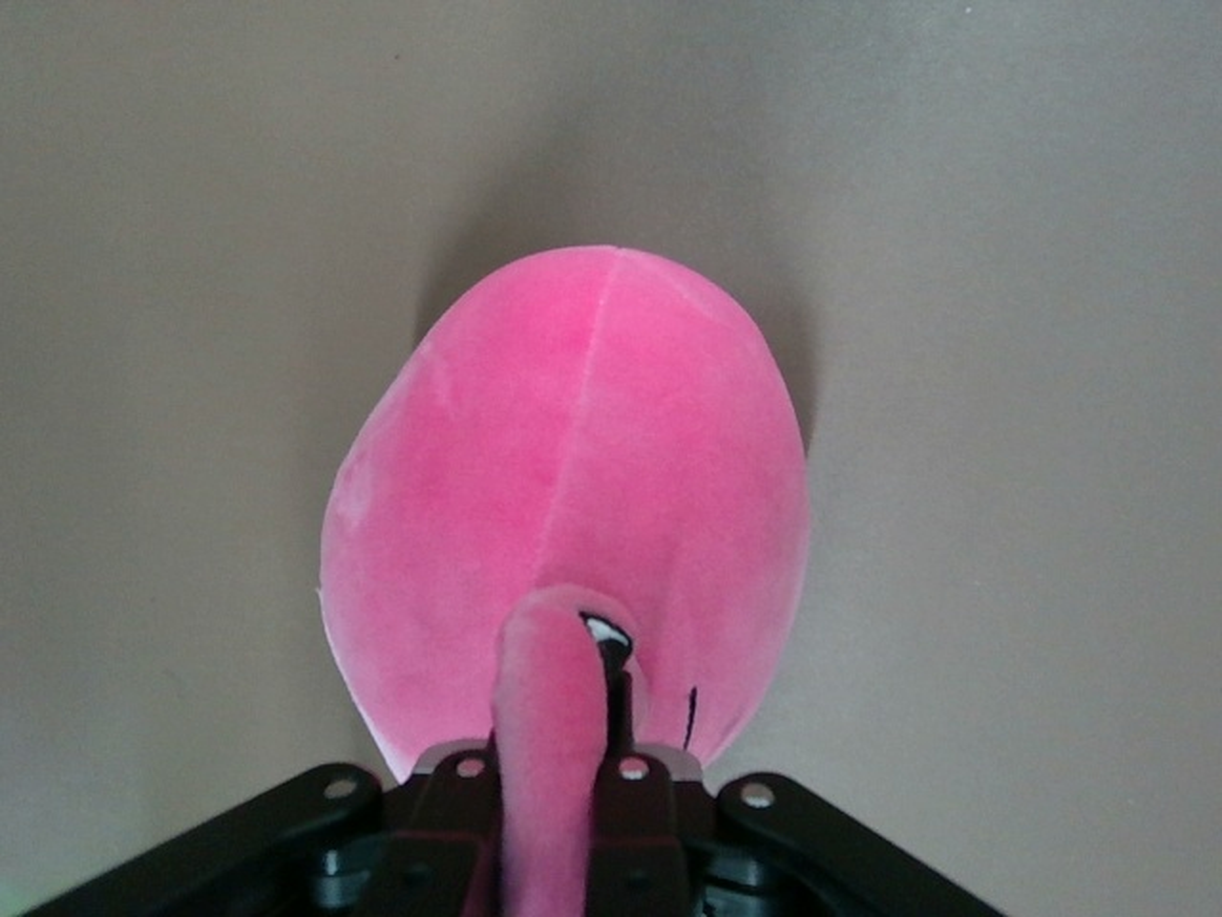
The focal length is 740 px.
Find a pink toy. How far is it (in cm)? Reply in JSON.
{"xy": [583, 447], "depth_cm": 16.4}
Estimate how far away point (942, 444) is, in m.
0.253
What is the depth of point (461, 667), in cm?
16.1
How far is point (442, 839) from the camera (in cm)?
9.6
